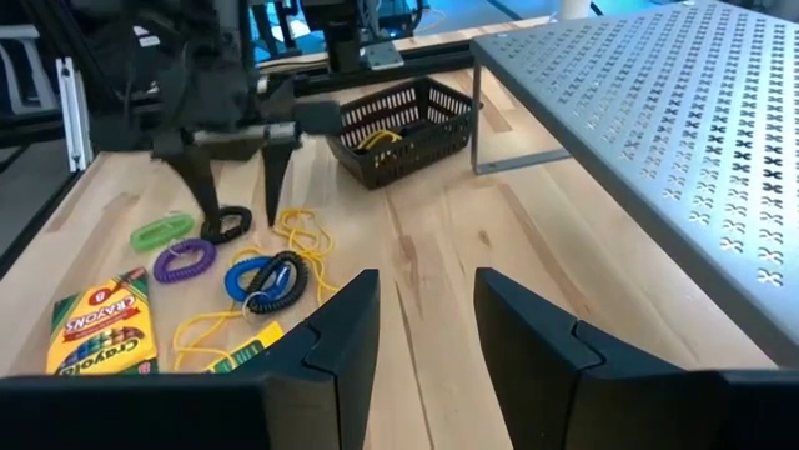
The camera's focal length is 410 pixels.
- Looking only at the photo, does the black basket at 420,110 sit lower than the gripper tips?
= no
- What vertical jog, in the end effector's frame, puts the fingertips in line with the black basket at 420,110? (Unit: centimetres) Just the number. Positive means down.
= -0.9
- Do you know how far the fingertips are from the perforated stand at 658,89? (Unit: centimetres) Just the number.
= 22.1
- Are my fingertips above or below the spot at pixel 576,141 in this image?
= below
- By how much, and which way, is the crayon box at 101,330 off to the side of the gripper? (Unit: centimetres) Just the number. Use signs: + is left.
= 23.6
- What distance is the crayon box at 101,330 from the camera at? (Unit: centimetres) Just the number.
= 30.6
